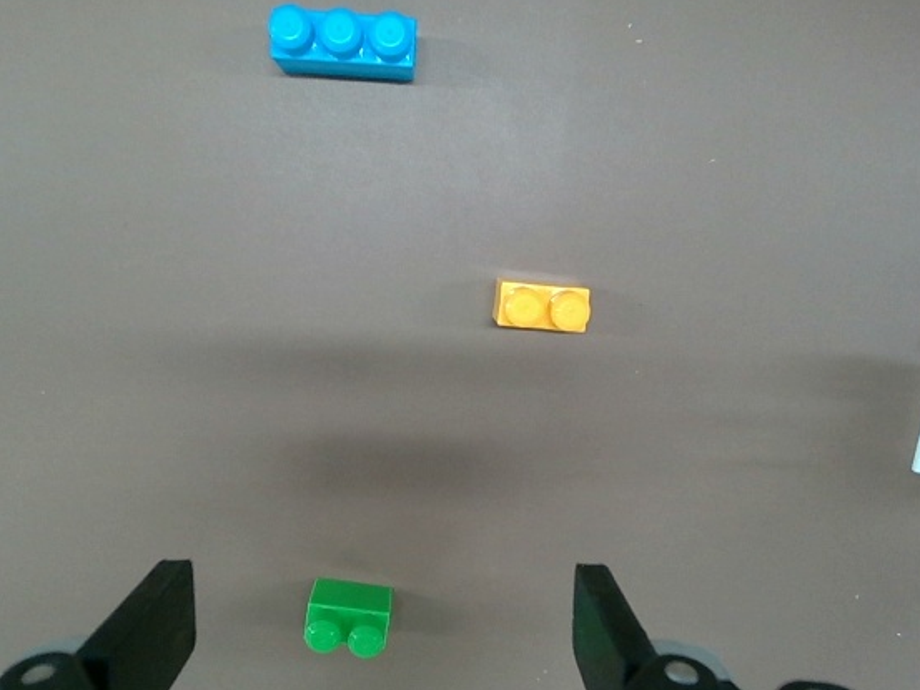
In the frame, are the gripper jaws left or right of the blue brick at [340, 44]?
Answer:
Right
In this gripper-camera view, which is closer to the fingertips: the small green two-stud brick at [350, 614] or the yellow block at [534, 306]?
Answer:
The yellow block
Would the gripper's fingertips stop short of the blue brick at [340, 44] on a forward move of 660mm? (Y/N)
Answer:
N
